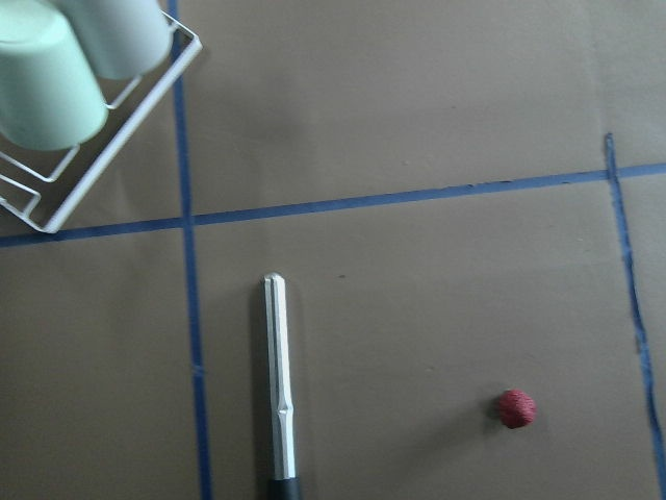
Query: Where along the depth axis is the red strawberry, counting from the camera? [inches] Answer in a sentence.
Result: The camera is 15.8 inches from the red strawberry.
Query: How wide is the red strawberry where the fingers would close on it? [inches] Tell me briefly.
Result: The red strawberry: about 1.2 inches.
